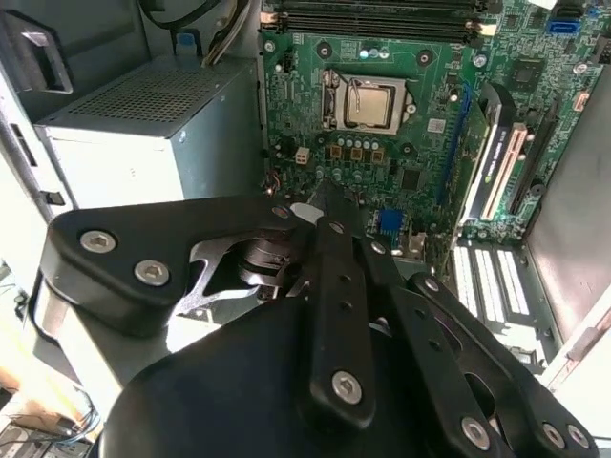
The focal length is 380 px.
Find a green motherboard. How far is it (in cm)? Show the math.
Position in the image: (408, 159)
Opposite edges: (266, 135), (570, 134)
Size in the image = √((570 − 266)² + (135 − 134)²) = 304 px
Physical size ≈ 24.7 cm
Distance from the camera = focal length × physical size / size in the image = 380 × 24.7 / 304 = 30.9 cm
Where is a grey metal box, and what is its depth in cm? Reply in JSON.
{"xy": [168, 133], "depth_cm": 20.6}
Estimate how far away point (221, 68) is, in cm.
29.6
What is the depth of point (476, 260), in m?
0.35
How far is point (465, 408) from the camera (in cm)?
7.0
